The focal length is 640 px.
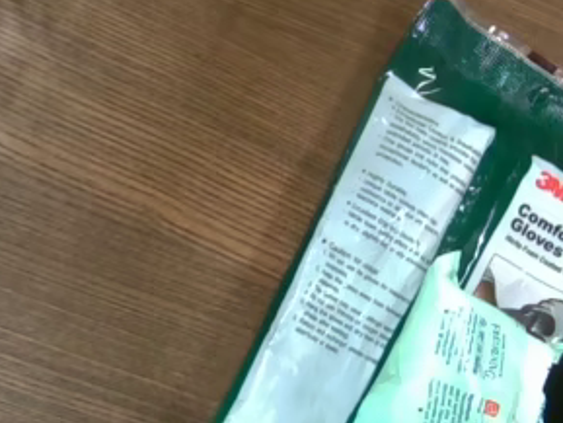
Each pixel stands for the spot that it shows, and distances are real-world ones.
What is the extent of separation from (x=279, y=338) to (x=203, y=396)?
1.60 inches

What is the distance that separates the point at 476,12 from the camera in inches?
11.61

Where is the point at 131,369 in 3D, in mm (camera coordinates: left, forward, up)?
(60, 253, -63)

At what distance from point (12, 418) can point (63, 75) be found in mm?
137

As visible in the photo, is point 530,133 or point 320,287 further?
point 530,133

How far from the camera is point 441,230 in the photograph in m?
0.27

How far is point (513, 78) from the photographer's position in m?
0.29

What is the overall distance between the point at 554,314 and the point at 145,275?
173mm

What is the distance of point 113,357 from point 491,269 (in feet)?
0.53

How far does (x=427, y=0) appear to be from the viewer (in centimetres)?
28.9

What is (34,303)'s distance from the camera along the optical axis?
9.62 inches

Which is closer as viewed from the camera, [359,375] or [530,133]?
[359,375]

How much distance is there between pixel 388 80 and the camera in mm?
274

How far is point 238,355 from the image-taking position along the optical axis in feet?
0.86

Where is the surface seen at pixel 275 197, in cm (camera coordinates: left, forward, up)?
(0.3, 26.9, 0.6)

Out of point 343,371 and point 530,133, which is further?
point 530,133

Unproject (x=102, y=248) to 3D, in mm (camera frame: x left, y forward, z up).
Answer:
(73, 251, -15)

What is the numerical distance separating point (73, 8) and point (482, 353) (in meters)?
0.22

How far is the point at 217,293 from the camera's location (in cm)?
26.2

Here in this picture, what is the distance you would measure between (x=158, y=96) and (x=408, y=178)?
0.358 ft

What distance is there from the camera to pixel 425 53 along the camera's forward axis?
0.28 metres
